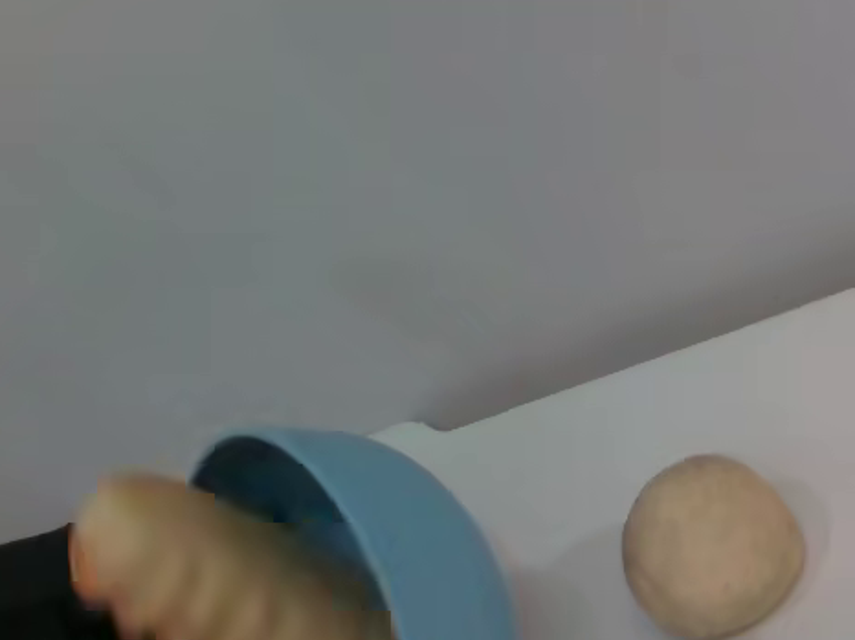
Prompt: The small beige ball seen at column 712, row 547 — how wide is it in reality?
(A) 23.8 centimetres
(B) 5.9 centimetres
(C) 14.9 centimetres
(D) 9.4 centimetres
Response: (B)

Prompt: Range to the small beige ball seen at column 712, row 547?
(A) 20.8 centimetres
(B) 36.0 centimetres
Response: (B)

